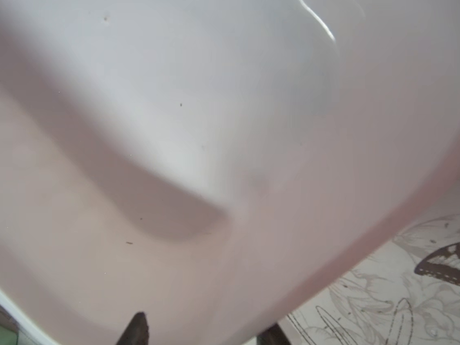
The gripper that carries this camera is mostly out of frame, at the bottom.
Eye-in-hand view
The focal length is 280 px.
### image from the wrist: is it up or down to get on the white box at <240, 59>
Up

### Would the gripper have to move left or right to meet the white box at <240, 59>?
Right

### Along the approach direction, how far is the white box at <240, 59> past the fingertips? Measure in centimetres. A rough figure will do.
7 centimeters

